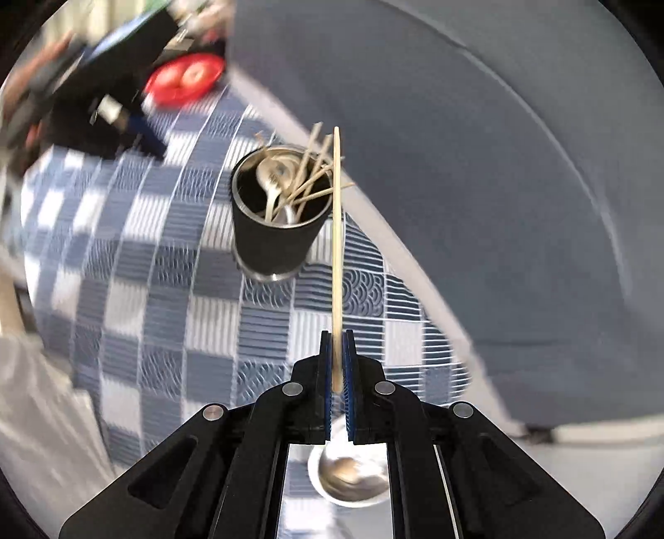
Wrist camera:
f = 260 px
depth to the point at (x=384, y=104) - 284 mm
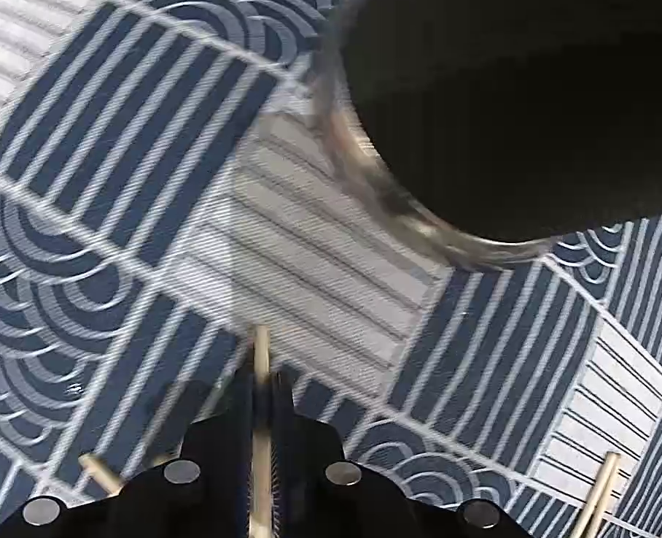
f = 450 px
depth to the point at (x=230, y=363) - 109 mm
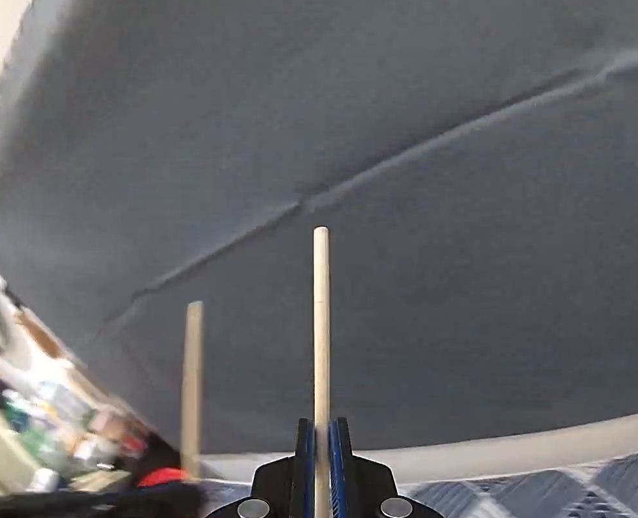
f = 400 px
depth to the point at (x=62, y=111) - 292 mm
